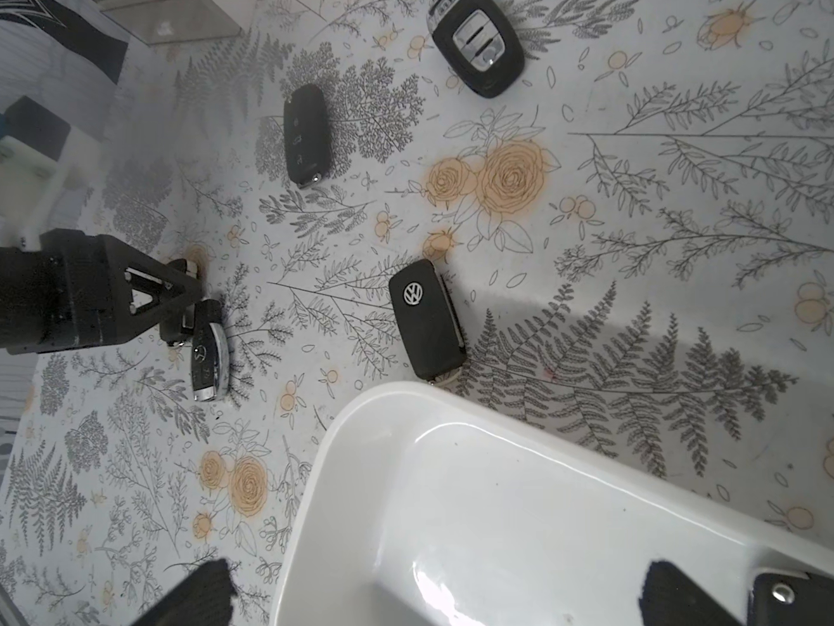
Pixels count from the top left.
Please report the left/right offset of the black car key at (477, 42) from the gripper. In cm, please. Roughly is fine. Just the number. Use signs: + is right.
2
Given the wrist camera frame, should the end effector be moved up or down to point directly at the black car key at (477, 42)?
up
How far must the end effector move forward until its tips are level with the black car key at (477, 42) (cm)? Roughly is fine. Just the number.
24
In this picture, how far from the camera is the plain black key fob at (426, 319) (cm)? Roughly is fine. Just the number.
24
